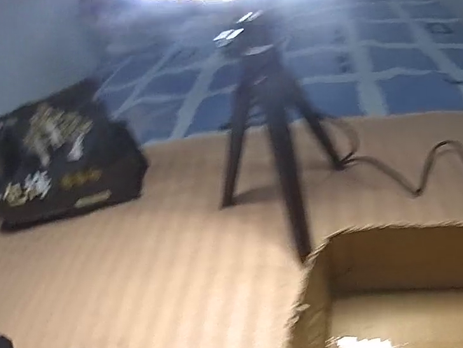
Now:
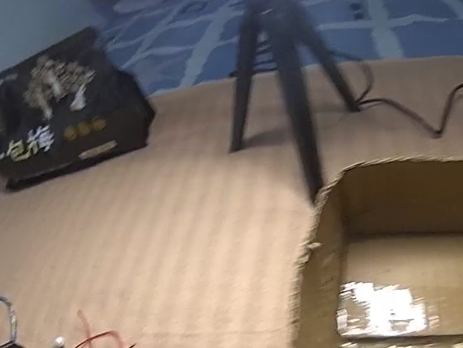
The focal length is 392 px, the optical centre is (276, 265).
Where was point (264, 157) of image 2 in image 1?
[253, 213]
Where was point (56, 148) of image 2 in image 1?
[52, 194]
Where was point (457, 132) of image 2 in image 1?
[436, 190]
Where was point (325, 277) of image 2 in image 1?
[313, 334]
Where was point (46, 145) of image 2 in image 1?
[43, 191]
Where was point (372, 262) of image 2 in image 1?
[355, 318]
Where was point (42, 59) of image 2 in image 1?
[41, 107]
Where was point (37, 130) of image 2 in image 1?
[35, 175]
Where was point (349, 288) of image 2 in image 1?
[334, 342]
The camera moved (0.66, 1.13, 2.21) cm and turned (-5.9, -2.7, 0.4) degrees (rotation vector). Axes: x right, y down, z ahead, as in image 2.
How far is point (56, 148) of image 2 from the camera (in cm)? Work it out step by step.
Match in image 1: (52, 194)
Lens distortion: too large to triangulate
Depth by eye ≈ 39.4 cm
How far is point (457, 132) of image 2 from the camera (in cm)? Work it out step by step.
Match in image 1: (436, 190)
Lens distortion: too large to triangulate
Depth by eye ≈ 31.4 cm
